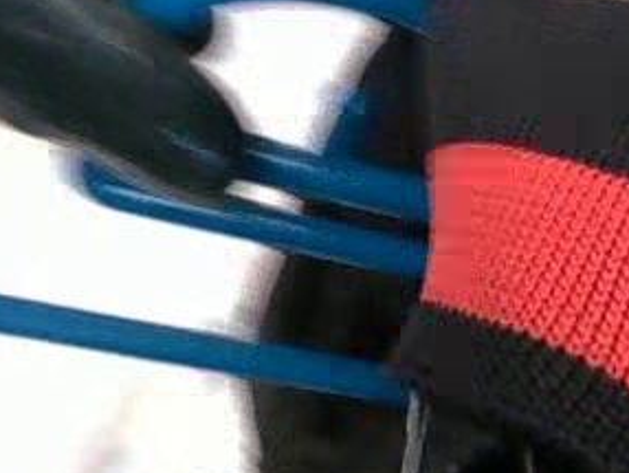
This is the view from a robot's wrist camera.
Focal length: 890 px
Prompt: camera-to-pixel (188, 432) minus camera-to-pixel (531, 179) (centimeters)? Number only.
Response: 82.5

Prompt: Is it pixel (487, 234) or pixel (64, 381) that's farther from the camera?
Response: pixel (64, 381)

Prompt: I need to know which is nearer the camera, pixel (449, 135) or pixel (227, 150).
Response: pixel (449, 135)

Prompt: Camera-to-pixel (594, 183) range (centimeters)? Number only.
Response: 6.0

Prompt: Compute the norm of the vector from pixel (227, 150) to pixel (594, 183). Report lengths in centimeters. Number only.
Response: 6.9

